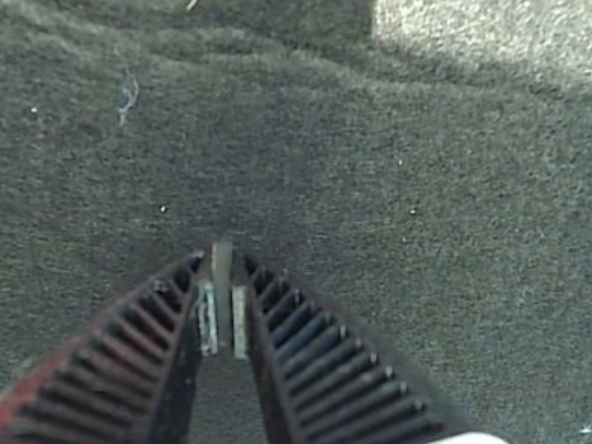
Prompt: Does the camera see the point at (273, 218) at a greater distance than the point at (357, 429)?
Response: yes

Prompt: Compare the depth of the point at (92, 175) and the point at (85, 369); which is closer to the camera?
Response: the point at (85, 369)

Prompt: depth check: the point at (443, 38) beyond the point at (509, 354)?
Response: no

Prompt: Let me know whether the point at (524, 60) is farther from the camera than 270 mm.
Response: no

